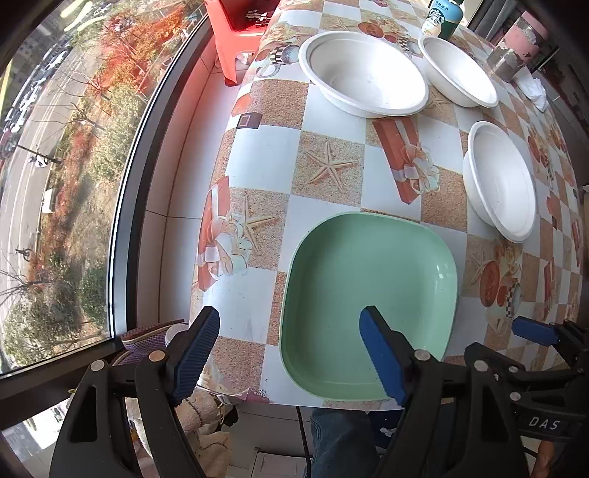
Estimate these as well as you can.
what depth is the point at (272, 391) at
=> 18.1 centimetres
depth of the table near (331, 121)
=> 19.5 centimetres
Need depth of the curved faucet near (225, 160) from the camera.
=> not in view
